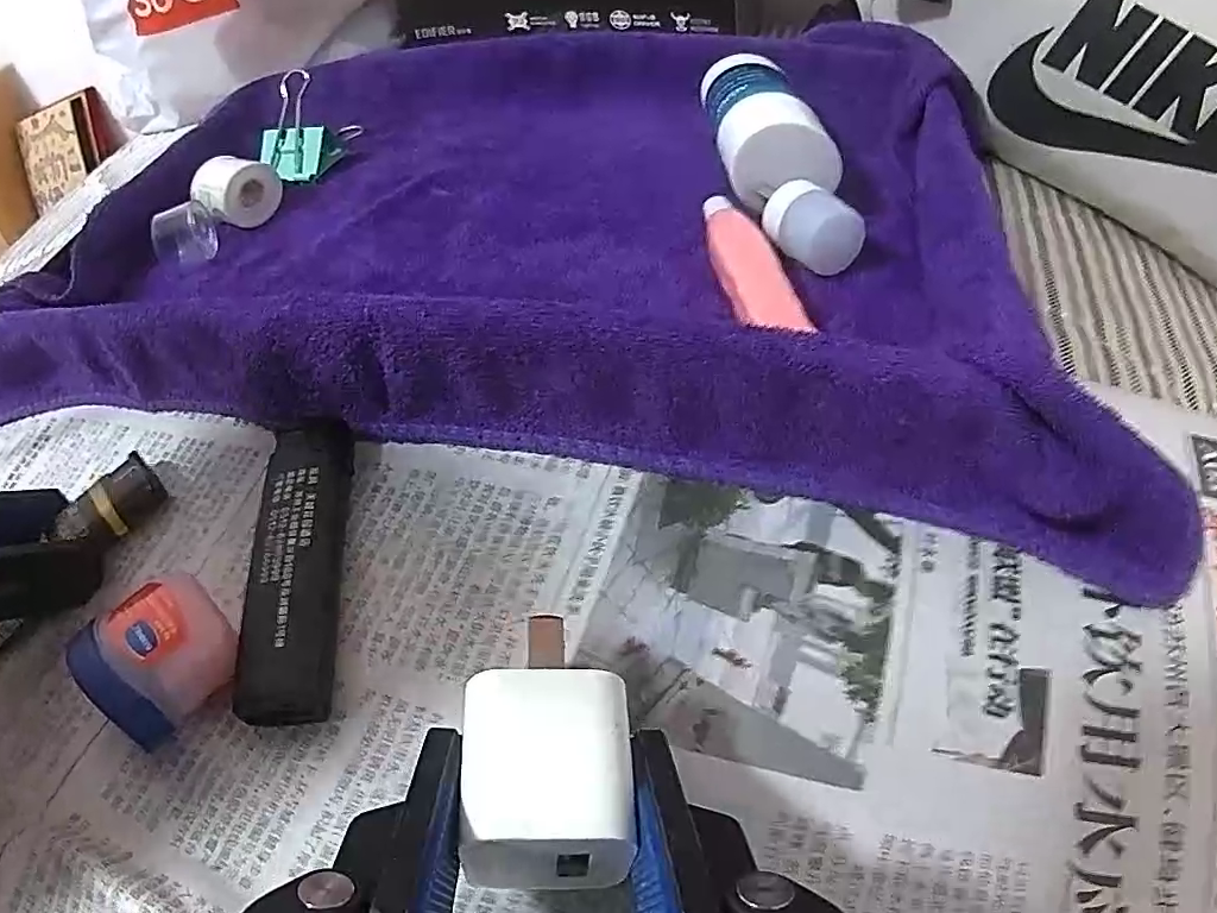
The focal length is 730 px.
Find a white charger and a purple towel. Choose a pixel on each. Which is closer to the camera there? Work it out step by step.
White charger: at (547, 794), depth: about 10.0 cm
Purple towel: at (502, 274), depth: about 21.0 cm
Depths: 10.0 < 21.0
Closer: white charger
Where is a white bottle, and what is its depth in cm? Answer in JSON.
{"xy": [771, 139], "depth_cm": 18.4}
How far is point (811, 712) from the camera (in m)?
0.128
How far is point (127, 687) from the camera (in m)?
0.132
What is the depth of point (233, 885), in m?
0.122
